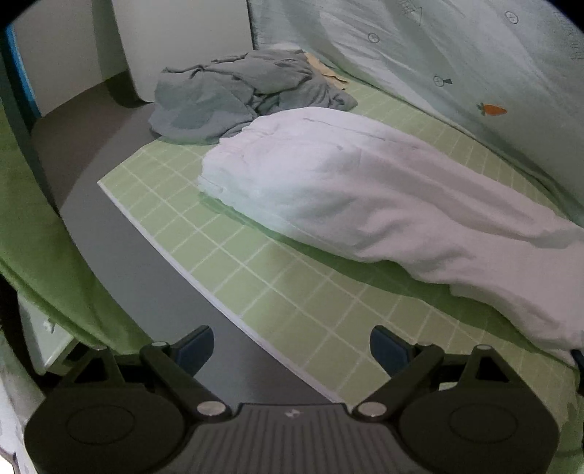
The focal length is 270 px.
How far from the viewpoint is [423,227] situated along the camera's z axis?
0.27 meters

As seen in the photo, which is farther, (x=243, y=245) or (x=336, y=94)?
(x=336, y=94)

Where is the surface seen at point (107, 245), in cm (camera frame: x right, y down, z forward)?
(-23.9, -1.9, 29.9)

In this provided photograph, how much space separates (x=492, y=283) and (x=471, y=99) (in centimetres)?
44.7

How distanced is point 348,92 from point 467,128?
0.29 m

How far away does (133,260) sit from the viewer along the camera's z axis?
11.34 inches

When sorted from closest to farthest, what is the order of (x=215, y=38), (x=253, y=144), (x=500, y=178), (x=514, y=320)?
(x=514, y=320), (x=253, y=144), (x=500, y=178), (x=215, y=38)

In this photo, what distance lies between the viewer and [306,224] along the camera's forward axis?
0.28 metres

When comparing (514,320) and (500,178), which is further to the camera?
(500,178)

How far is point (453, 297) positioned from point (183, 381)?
0.992 ft

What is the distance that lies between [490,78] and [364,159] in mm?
413

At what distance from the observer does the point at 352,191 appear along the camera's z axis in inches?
10.71

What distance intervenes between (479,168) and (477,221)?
0.21 meters

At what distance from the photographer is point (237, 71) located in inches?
14.46

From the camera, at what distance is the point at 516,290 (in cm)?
24.6

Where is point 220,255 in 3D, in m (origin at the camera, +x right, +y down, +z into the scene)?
(-0.078, -0.005, 0.295)

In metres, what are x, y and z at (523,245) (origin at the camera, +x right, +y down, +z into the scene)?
(0.356, -0.023, 0.308)

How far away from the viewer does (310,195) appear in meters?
0.27

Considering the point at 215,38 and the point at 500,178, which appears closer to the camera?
the point at 500,178

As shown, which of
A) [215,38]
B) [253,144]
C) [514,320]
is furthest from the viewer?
[215,38]

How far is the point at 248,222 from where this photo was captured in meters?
0.32

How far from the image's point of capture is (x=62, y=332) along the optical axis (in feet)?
1.57

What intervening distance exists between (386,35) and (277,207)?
1.796 feet
